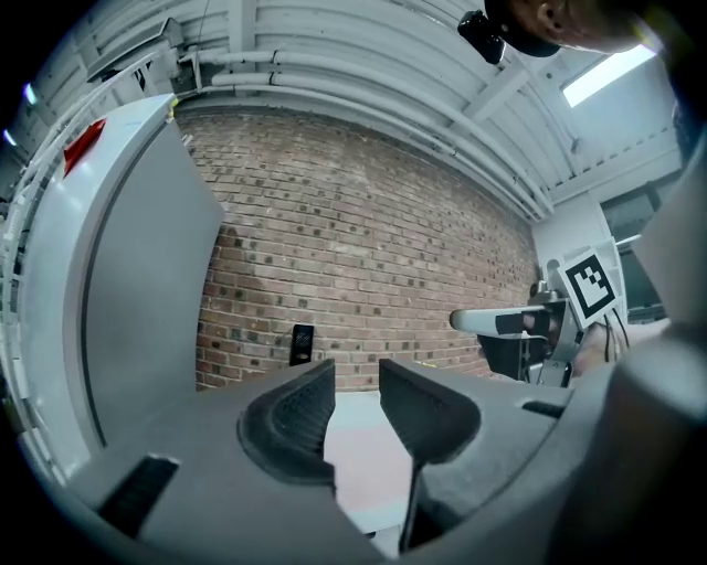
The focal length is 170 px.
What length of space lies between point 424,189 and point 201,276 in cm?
141.8

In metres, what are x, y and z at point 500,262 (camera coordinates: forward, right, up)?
(1.279, 1.370, 0.167)

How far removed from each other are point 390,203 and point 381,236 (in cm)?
25.0

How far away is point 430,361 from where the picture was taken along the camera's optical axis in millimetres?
873

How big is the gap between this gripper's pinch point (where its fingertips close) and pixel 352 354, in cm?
71.0

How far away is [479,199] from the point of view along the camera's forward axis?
53.34 inches

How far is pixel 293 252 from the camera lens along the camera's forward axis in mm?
747

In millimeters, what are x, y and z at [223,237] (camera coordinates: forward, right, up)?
(654, -621, 198)

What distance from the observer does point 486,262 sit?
1.193 m

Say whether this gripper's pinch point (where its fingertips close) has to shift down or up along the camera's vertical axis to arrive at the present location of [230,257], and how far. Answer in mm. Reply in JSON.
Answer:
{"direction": "up", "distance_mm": 154}

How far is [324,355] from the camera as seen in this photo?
71.2cm

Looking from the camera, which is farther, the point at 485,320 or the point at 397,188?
the point at 397,188

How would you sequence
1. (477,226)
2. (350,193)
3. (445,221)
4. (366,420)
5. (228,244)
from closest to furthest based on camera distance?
1. (366,420)
2. (228,244)
3. (350,193)
4. (445,221)
5. (477,226)

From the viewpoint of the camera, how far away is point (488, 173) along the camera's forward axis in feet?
4.098

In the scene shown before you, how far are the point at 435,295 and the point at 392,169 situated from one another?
904mm

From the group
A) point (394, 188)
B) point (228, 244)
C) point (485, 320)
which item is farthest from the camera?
point (394, 188)

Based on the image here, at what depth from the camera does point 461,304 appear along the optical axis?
3.330 feet

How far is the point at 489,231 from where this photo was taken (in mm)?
1299

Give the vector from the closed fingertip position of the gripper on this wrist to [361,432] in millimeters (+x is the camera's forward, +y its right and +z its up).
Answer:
(311, 11, -433)

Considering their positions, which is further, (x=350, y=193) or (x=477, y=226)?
(x=477, y=226)

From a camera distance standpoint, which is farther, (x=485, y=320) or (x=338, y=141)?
(x=338, y=141)

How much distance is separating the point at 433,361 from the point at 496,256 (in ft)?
3.800

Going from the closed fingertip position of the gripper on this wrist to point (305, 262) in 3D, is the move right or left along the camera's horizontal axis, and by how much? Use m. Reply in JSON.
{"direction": "left", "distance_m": 0.242}

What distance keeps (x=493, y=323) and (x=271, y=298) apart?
75.0 centimetres

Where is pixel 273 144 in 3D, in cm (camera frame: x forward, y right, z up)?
(80.0, -50.8, 84.2)

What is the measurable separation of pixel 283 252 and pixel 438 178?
1325mm

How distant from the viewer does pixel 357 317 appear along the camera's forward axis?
0.789 metres
